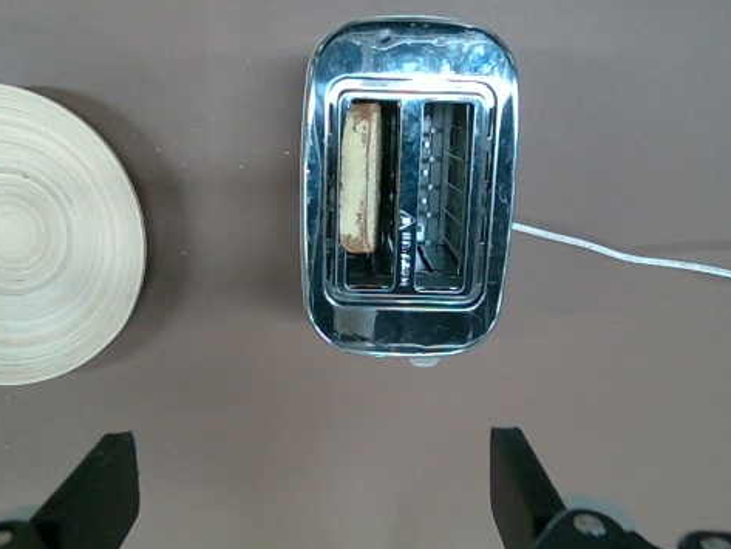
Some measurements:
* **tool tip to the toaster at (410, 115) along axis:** 27.1 centimeters
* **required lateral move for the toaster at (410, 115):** right
